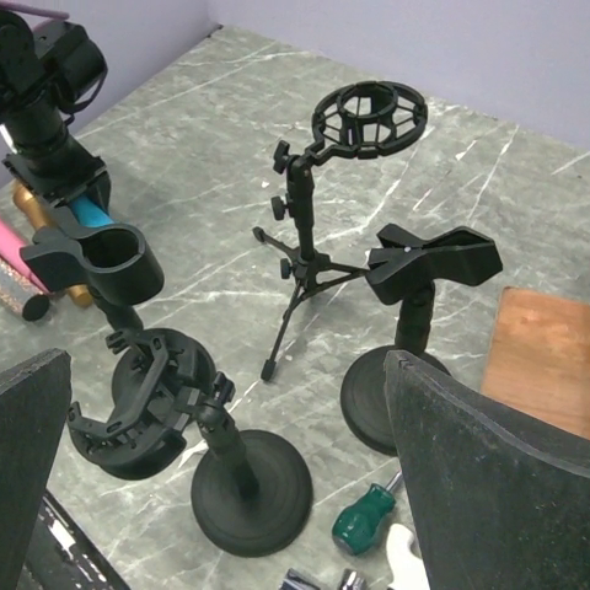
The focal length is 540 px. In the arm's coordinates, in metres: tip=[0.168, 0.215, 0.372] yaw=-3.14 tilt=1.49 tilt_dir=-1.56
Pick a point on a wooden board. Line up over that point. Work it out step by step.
Wooden board: at (540, 371)
Spot straight below the gripper: (310, 565)
Gap right in the image ~ 0.225 m
Gap up in the image ~ 0.156 m
Image right, in the arm's axes = (cos(yaw), sin(yaw)) = (cos(-3.14), sin(-3.14)) = (-1.000, -0.002)
Image up, in the arm's axes = (-sin(yaw), cos(yaw)) = (0.002, -1.000)
Move = gap right * image right + gap up * image up = 0.225 * (-1.000, -0.002) + 0.156 * (0.002, -1.000) = (-0.225, -0.156) m
Target = tip + move = (0.168, 0.215) + (-0.225, -0.156) = (-0.057, 0.059) m
Length of the move = sqrt((-0.225)**2 + (-0.156)**2) = 0.274 m
Lined up before the move (within 0.02 m)? 0.274 >= 0.02, so no
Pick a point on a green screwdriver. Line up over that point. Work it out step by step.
Green screwdriver: at (359, 521)
Spot straight below the gripper: (310, 565)
Gap right in the image ~ 0.043 m
Gap up in the image ~ 0.027 m
Image right, in the arm's axes = (cos(yaw), sin(yaw)) = (cos(-3.14), sin(-3.14)) = (-1.000, -0.002)
Image up, in the arm's axes = (-sin(yaw), cos(yaw)) = (0.002, -1.000)
Move = gap right * image right + gap up * image up = 0.043 * (-1.000, -0.002) + 0.027 * (0.002, -1.000) = (-0.043, -0.027) m
Target = tip + move = (0.168, 0.215) + (-0.043, -0.027) = (0.125, 0.188) m
Length of the move = sqrt((-0.043)**2 + (-0.027)**2) = 0.051 m
Lined up before the move (within 0.02 m)? 0.051 >= 0.02, so no
